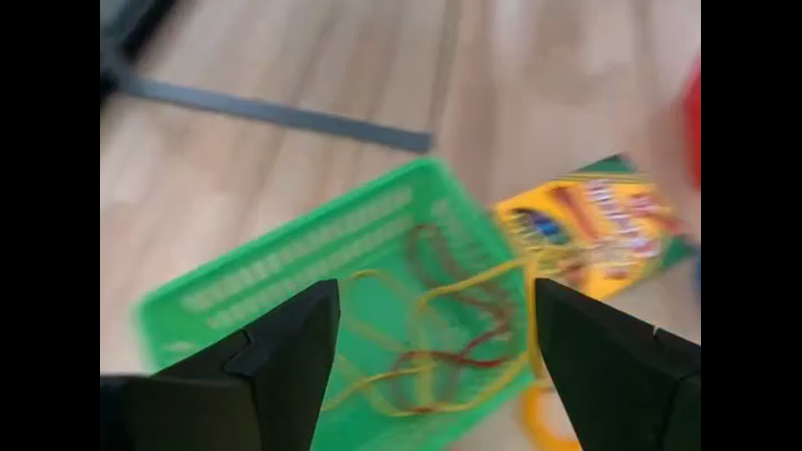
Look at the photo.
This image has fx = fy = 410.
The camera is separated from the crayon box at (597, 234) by 22.4 cm.
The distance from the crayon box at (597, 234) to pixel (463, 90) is 14.9 cm.
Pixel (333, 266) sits 22.6 cm from the camera.
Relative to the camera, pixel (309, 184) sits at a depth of 26.4 cm.
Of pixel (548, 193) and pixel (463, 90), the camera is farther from pixel (463, 90).
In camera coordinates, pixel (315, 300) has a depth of 9.0 cm.
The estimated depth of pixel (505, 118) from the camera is 29.6 cm.
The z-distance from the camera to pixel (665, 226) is 22.7 cm.
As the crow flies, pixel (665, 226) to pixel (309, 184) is 21.3 cm.
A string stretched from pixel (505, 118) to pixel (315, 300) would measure 24.5 cm.
